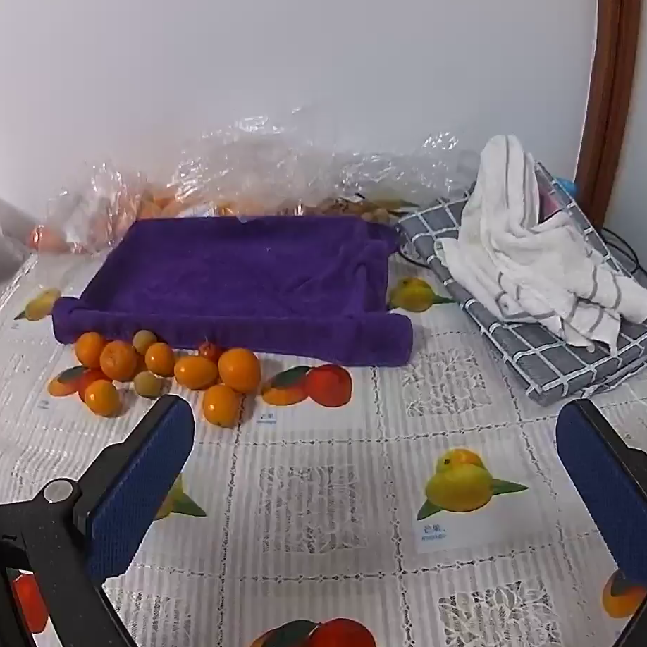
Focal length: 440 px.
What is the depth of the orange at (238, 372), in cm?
39.0
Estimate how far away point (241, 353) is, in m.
0.369
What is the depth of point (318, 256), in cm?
54.6
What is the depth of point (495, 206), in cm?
46.9
